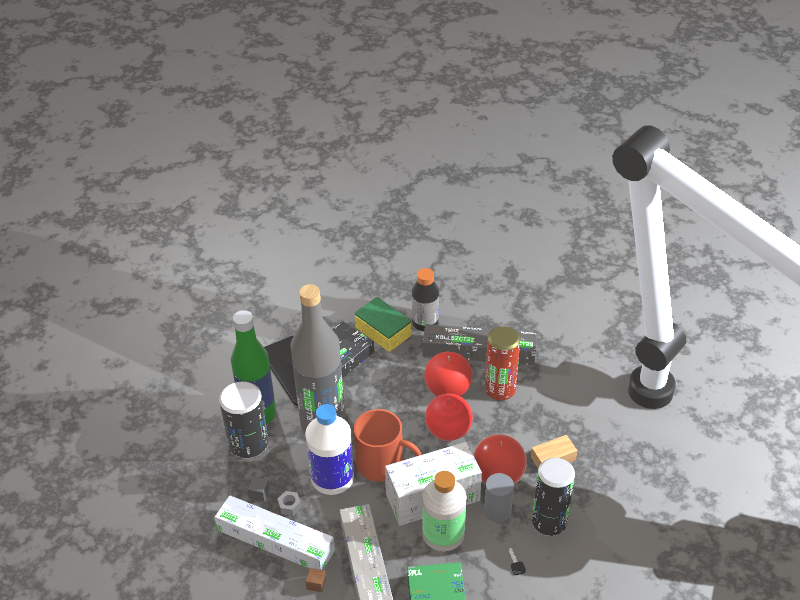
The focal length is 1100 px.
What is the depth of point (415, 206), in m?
2.228
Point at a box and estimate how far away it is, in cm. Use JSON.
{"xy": [424, 471], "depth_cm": 167.0}
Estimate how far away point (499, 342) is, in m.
1.777
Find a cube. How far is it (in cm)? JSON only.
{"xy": [315, 580], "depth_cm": 159.9}
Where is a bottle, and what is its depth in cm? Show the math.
Location: (443, 512)
Edges: (422, 511), (465, 511)
Apparent span = 465 - 422 = 43 px
True span ~ 6.3 cm
Depth = focal length * true span / apparent span = 1100 * 6.3 / 43 = 161.2 cm
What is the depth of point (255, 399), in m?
1.715
